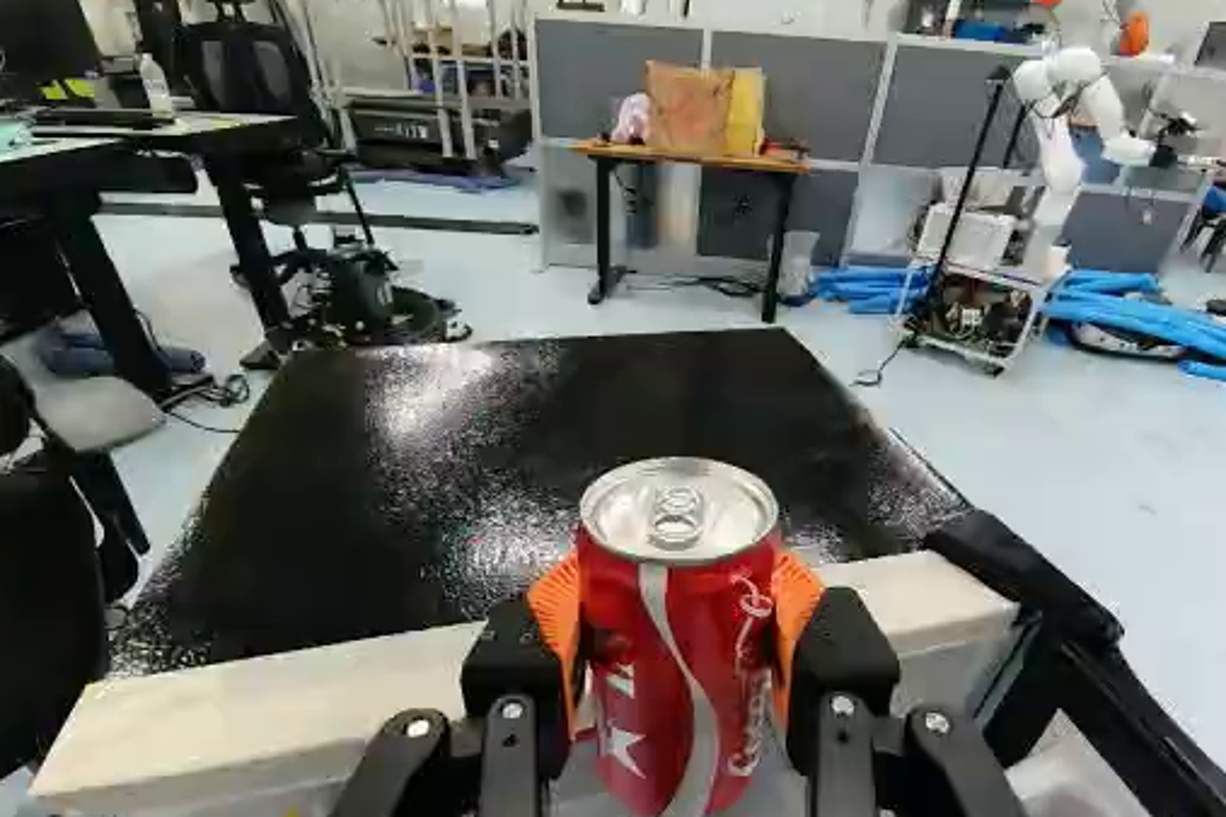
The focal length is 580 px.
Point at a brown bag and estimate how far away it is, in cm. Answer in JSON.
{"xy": [690, 97], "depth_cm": 218.5}
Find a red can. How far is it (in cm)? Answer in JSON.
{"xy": [668, 714], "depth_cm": 17.0}
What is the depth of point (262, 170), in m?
2.384
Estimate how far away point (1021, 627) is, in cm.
30.4
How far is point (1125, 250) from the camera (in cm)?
311.9
